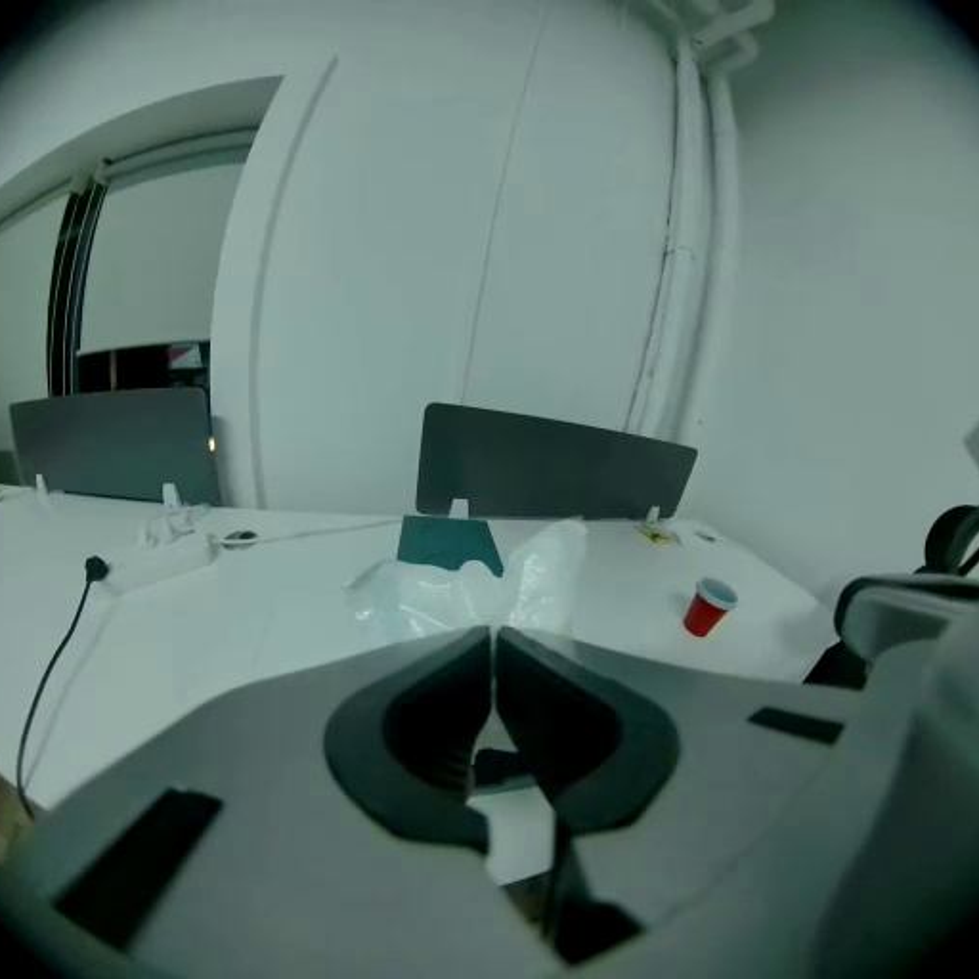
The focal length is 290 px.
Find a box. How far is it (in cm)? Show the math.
Pixel: (450, 543)
Endpoints: (400, 537), (497, 549)
Apparent size = sqrt((497 - 400)^2 + (549 - 537)^2) = 98 px
Real size: about 15.1 cm
Distance = focal length * real size / apparent size = 290 * 15.1 / 98 = 44.7 cm
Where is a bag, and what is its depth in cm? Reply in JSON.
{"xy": [454, 589], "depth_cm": 12.3}
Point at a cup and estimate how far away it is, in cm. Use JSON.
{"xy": [708, 609], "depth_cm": 38.1}
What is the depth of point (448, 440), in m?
0.558
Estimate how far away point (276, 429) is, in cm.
53.9
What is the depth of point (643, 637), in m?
0.396
